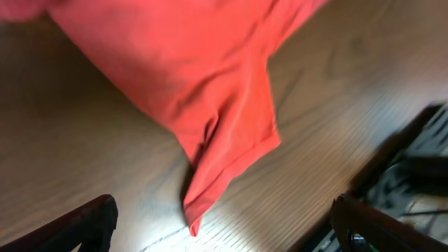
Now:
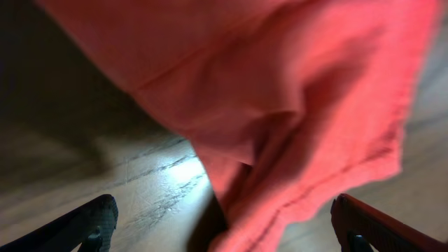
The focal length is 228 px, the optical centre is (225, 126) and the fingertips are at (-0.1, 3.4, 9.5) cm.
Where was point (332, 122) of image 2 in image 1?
[231, 122]
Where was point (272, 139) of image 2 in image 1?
[208, 132]
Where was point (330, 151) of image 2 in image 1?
[240, 137]
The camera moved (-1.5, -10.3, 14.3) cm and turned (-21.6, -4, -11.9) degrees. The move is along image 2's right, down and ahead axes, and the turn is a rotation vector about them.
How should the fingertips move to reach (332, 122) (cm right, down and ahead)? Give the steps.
In image 1: (231, 122)
Lens distortion: small
Corrected for the turn = (231, 122) rotated by (21.6, 4, 11.9) degrees = (258, 35)
Parallax in y = 35 - 122 = -87 px
Pixels from centre = 35 - 126 = -91 px
Depth = (focal length · move down - pixels from centre · move ahead) / parallax = (228 · (-10.3) - (-91) · 14.3) / (-87) = (-2348.4 - (-1301.3)) / (-87) = -1047.1 / (-87) = 12.0 cm
Right of the camera = (x - centre x) · depth / focal length = (332 - 225) · 12.0 / 228 = 5.6 cm
Down from the camera = (y - centre y) · depth / focal length = (122 - 126) · 12.0 / 228 = -0.2 cm
Offset = (right, down, depth) - fingertips = (5.6, -0.2, 12.0) - (-0.1, 3.4, 9.5) = (5.7, -3.6, 2.5) cm
Is that point where the fingertips would close? no
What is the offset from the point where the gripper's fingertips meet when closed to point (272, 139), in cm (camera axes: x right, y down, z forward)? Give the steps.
In image 1: (208, 132)
Lens distortion: small
Corrected for the turn = (208, 132) rotated by (21.6, 4, 11.9) degrees = (232, 41)
Parallax in y = 41 - 139 = -98 px
Pixels from centre = 41 - 126 = -85 px
Depth = (focal length · move down - pixels from centre · move ahead) / parallax = (228 · (-10.3) - (-85) · 14.3) / (-98) = (-2348.4 - (-1215.5)) / (-98) = -1132.9 / (-98) = 11.6 cm
Right of the camera = (x - centre x) · depth / focal length = (272 - 225) · 11.6 / 228 = 2.4 cm
Down from the camera = (y - centre y) · depth / focal length = (139 - 126) · 11.6 / 228 = 0.7 cm
Offset = (right, down, depth) - fingertips = (2.4, 0.7, 11.6) - (-0.1, 3.4, 9.5) = (2.5, -2.7, 2.1) cm
Is that point where the fingertips would close? no
